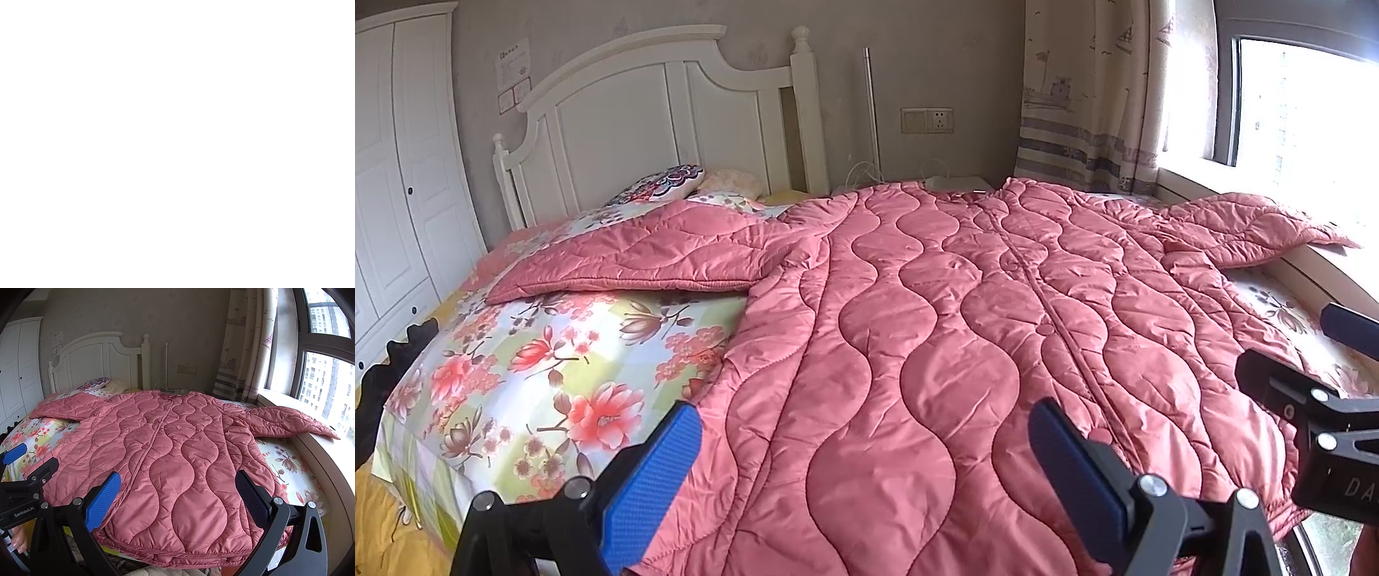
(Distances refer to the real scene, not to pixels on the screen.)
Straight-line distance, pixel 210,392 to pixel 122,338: 1008mm.
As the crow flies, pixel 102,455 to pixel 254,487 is 267mm.
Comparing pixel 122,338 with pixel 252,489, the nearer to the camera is pixel 252,489.
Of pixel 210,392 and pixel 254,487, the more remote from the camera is pixel 210,392.
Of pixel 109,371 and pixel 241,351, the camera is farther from pixel 109,371.
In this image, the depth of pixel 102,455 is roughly 248mm.
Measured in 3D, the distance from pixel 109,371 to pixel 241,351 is 1174mm.
